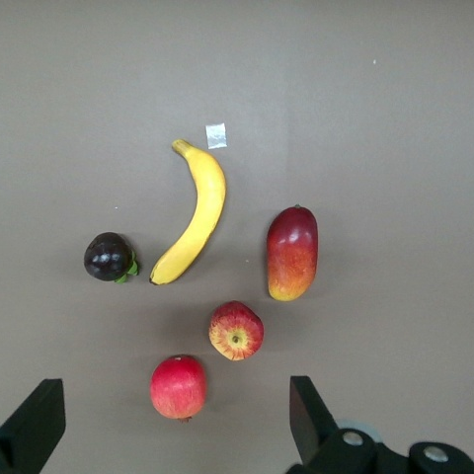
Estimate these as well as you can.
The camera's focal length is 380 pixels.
is the red apple at (236, 330) on the gripper's right side
(1) No
(2) Yes
2

Measure how far the banana at (207, 175) sits above or below the gripper's centerline in the wrist view.
(1) up: 11.6 cm
(2) down: 11.6 cm
1

how far do I still have to push forward to be even with the banana at (207, 175)
(1) 75.2 cm
(2) 116.0 cm
(3) 48.8 cm
(4) 31.6 cm
4

Is the tool tip left of the banana at (207, 175)?
(1) Yes
(2) No
1

What's the approach-axis offset to the red apple at (236, 330) from the fingertips?
(1) 30.3 cm
(2) 12.0 cm
(3) 19.1 cm
(4) 7.6 cm
1

